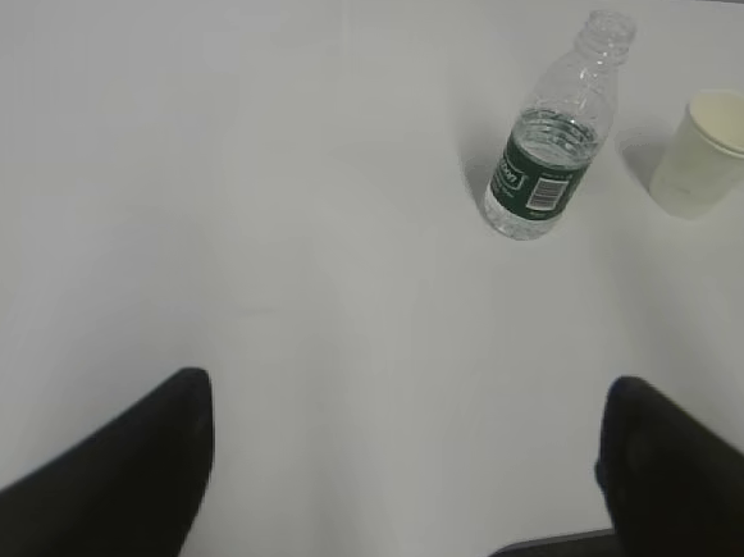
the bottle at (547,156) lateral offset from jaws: right by 0.09 m
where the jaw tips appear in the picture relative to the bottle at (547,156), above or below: below
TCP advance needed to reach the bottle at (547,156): 0.29 m
